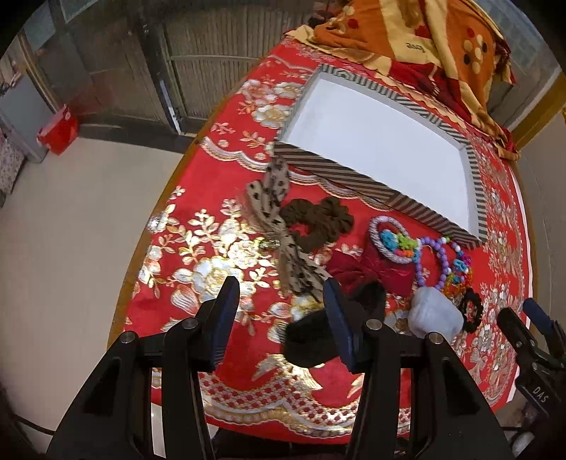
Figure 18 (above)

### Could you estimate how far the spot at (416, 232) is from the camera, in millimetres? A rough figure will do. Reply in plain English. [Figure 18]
The depth of the spot at (416, 232) is 240 mm.

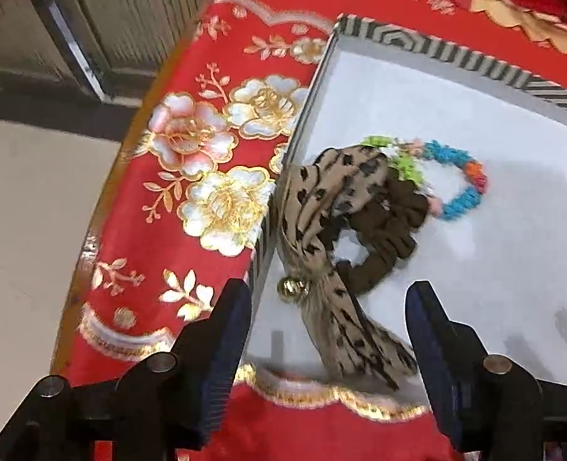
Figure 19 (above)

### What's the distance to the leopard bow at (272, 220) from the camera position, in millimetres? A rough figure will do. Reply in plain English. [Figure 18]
The leopard bow at (272, 220) appears at a camera distance of 205 mm.

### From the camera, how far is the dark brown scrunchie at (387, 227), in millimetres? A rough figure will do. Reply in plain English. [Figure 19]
Measured from the camera, the dark brown scrunchie at (387, 227) is 200 mm away.

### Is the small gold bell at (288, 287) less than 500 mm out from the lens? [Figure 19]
yes

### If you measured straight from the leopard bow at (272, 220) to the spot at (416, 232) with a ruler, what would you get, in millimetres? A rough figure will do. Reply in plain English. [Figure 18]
From the leopard bow at (272, 220) to the spot at (416, 232) it is 185 mm.

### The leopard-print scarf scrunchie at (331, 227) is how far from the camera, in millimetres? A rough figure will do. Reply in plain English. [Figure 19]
The scene depth at the leopard-print scarf scrunchie at (331, 227) is 201 mm.

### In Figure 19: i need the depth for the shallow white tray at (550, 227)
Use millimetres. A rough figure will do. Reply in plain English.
The shallow white tray at (550, 227) is at a depth of 219 mm.

